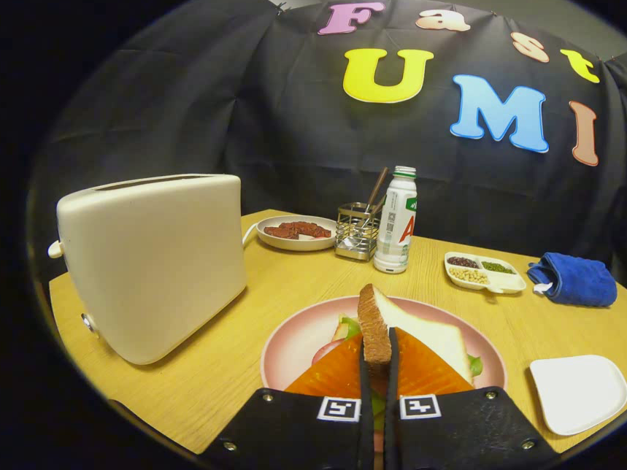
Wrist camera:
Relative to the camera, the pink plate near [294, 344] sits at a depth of 20 centimetres.
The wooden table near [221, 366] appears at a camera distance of 18 centimetres.
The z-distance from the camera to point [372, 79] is 64 centimetres.
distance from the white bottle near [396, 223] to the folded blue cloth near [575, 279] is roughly 36 centimetres
